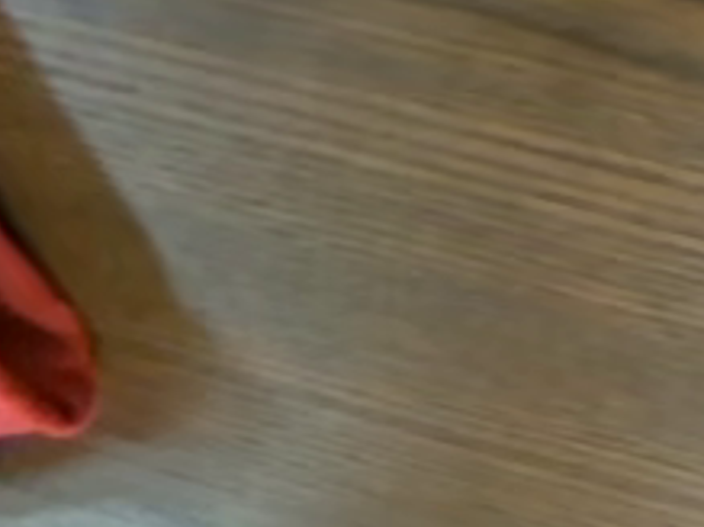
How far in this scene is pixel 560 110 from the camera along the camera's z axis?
0.131m

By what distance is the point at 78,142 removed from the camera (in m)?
0.166

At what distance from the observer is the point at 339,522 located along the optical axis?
0.610 feet

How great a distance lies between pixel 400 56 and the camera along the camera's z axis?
137mm

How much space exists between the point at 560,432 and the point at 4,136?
0.307ft

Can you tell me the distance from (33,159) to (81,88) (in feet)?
0.054

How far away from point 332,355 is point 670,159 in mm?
64

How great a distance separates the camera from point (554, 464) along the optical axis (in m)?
0.160

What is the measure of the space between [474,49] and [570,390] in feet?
0.173

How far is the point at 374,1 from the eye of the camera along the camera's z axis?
0.134 meters

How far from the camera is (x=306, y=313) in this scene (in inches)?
6.49

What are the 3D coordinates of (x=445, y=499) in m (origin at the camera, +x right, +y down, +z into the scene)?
(0.016, 0.039, 0.173)

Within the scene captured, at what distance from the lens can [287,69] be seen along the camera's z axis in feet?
0.474

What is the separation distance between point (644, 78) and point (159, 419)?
4.15 inches

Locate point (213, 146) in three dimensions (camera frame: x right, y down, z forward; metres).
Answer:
(-0.018, -0.017, 0.156)

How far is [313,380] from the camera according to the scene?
0.562 ft

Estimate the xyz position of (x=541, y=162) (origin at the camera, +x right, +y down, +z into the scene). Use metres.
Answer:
(0.025, -0.013, 0.135)
